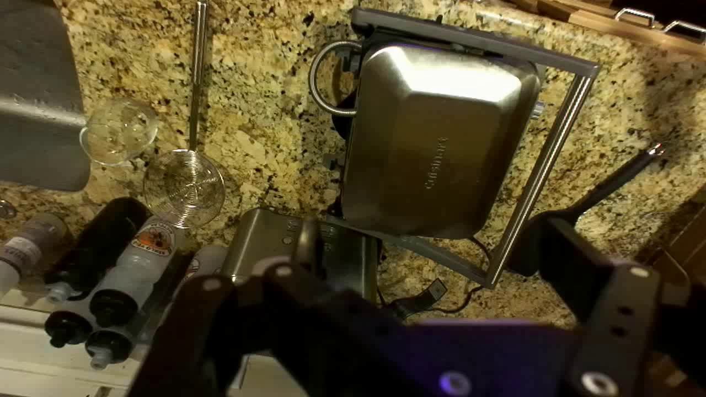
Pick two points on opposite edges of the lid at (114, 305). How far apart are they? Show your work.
Physical size ≈ 5.4 cm
Edge pixels: (114, 289), (114, 326)
Size in pixels = 326 - 289 = 37 px
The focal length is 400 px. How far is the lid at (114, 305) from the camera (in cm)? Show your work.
Depth = focal length * physical size / size in pixels = 400 * 5.4 / 37 = 58.4 cm
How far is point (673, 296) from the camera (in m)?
0.11
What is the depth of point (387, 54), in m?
0.47
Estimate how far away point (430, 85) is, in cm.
47.9
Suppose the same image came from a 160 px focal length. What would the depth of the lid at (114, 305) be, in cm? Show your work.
Depth = focal length * physical size / size in pixels = 160 * 5.4 / 37 = 23.4 cm
